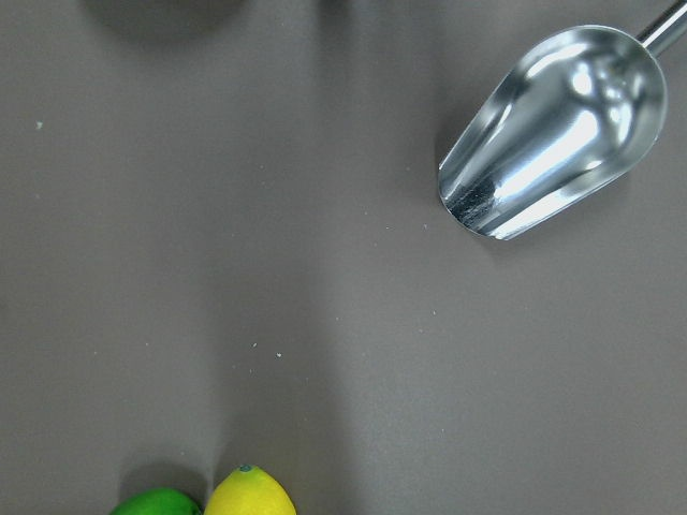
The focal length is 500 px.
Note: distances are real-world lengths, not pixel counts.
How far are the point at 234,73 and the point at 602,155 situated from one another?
256 mm

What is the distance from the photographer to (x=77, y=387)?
1.242 feet

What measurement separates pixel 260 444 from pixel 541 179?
0.903 feet

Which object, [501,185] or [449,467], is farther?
[449,467]

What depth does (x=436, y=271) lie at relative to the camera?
35.5 cm

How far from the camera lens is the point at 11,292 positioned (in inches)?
14.84

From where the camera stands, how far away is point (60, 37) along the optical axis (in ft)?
1.186

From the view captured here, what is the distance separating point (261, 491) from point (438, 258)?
200 mm

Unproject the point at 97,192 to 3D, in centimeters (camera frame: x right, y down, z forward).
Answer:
(-18.3, -4.7, 36.7)

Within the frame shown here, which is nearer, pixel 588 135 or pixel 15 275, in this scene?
pixel 588 135

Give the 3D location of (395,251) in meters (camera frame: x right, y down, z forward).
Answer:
(0.036, -0.003, 0.356)

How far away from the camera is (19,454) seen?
385 millimetres

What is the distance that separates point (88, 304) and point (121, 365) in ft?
0.172

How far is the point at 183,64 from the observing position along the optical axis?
0.357 m

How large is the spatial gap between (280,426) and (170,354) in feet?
0.324

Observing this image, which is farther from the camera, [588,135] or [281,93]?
[281,93]

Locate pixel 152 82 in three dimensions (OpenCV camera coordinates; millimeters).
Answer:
(-139, -126, 359)

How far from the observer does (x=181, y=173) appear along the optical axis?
362 millimetres

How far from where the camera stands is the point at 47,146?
1.205ft

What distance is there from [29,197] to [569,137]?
385 mm

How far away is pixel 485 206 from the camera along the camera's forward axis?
336 millimetres
